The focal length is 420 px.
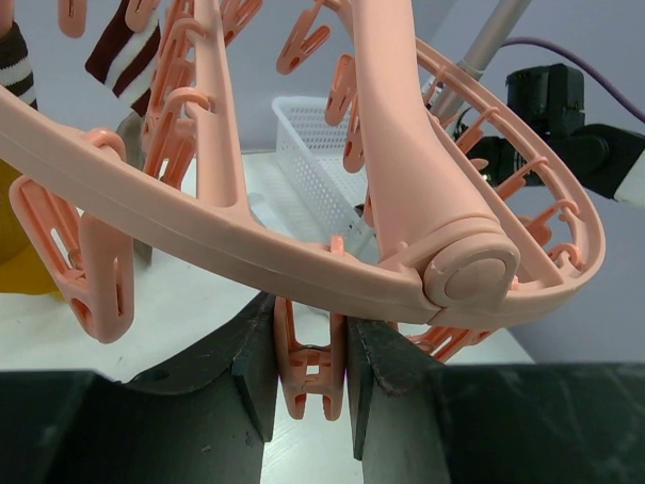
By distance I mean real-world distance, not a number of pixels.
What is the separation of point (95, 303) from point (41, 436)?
10.3cm

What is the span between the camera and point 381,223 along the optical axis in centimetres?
12.3

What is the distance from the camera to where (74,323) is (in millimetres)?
418

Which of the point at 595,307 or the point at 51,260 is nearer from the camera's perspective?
the point at 51,260

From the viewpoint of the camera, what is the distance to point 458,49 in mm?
743

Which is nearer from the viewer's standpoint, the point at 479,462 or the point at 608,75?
the point at 479,462

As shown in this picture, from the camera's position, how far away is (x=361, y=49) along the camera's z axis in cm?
14.2

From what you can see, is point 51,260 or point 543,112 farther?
point 543,112

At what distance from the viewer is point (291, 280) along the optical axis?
9.5 centimetres

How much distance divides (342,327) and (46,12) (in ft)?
1.659

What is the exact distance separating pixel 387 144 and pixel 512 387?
0.102 metres

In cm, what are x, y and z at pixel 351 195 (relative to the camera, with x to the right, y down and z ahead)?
(5.3, -8.5, 77.3)

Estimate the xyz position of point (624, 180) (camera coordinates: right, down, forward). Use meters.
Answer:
(0.266, -0.054, 0.360)

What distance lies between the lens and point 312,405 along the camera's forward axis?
468 millimetres

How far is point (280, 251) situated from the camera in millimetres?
91

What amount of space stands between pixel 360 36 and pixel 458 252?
0.287 ft

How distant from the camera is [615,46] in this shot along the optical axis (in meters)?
0.578
